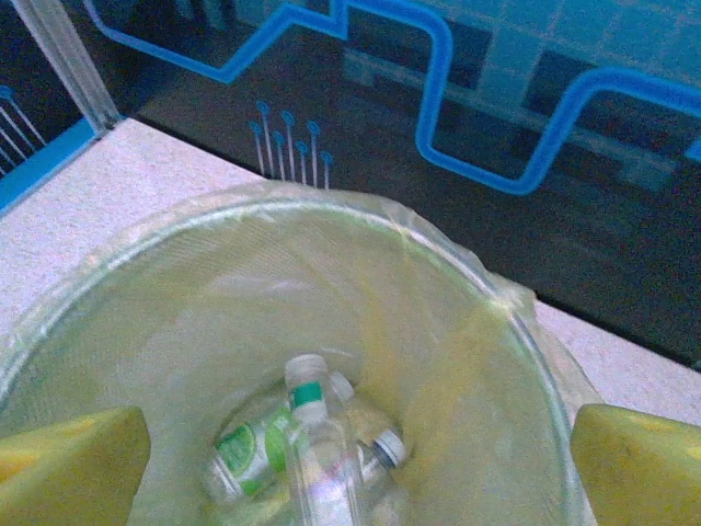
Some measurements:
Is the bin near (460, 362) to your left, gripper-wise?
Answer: Nope
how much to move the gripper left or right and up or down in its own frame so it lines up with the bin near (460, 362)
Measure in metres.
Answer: 0.064 m right; 0.095 m down
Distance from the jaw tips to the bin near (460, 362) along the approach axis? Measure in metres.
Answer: 0.141 m
